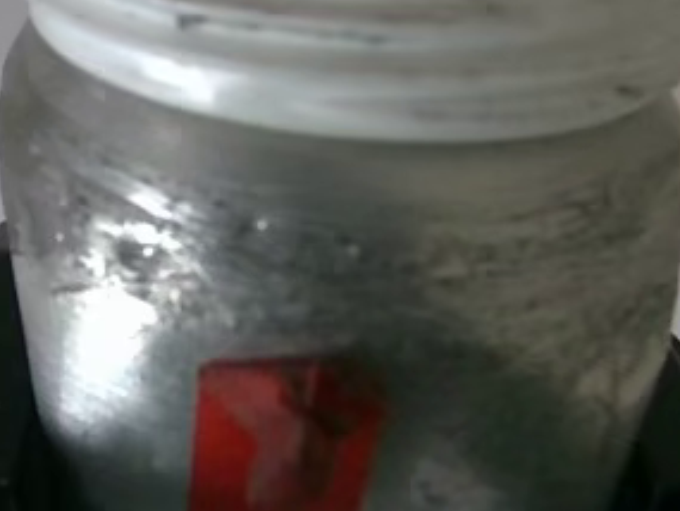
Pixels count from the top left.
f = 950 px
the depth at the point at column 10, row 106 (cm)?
5.9cm
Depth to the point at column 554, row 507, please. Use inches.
2.6in
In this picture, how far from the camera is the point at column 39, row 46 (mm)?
57mm
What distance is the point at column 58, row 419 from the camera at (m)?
0.061m
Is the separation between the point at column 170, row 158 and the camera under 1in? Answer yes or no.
No
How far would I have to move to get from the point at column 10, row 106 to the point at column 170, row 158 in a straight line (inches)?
0.5in
